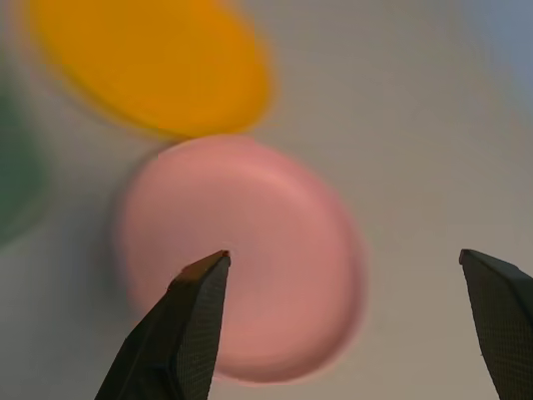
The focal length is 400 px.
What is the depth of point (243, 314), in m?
0.278
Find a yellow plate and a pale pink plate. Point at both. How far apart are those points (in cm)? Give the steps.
Yellow plate: pixel (179, 67), depth ≈ 33.3 cm
Pale pink plate: pixel (216, 192), depth ≈ 30.2 cm
Difference across the image ≈ 11.7 cm
Depth difference = 33.3 − 30.2 = 3.1 cm
Total distance = √(difference across the image² + depth difference²) = √(11.7² + 3.1²) = 12.1 cm
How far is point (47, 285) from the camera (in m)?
0.220
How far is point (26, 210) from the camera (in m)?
0.229
